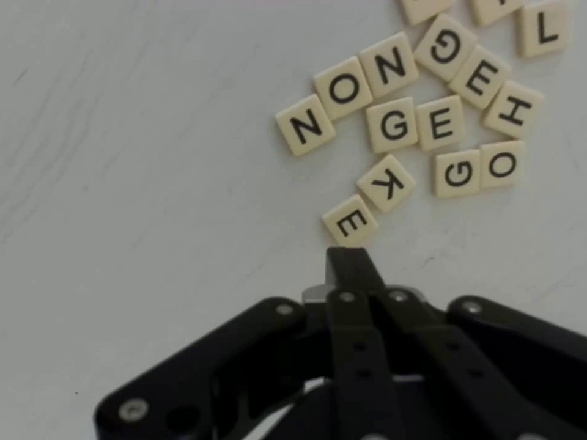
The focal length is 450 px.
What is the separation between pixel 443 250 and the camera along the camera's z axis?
0.688 feet

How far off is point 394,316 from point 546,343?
3.5 cm

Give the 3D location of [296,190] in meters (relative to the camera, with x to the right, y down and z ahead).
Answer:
(0.001, -0.012, 0.192)

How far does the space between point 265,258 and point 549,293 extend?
14.0 centimetres

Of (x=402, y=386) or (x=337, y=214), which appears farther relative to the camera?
(x=337, y=214)

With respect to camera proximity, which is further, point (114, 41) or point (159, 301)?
point (159, 301)

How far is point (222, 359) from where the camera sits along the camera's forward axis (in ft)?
0.326

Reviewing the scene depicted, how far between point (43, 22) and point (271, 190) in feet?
0.348

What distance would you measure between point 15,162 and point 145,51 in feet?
0.227

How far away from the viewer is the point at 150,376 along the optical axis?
0.307 ft

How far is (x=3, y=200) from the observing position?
0.586 feet

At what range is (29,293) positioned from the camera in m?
0.192

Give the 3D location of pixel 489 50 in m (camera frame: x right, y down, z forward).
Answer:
(0.077, -0.067, 0.182)

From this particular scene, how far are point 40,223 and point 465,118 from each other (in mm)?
183

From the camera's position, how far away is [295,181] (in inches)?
7.50

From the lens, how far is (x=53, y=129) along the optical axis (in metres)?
0.172

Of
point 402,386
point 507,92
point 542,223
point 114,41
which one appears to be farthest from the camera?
point 542,223

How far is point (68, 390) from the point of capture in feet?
0.692

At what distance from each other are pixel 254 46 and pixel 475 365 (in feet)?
0.441

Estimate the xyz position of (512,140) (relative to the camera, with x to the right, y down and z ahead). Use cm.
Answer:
(9.2, -3.4, 19.6)

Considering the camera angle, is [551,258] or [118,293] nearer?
[118,293]

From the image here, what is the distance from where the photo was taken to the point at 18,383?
0.678ft

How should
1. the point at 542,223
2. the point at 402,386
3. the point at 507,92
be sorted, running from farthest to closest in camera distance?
the point at 542,223
the point at 507,92
the point at 402,386
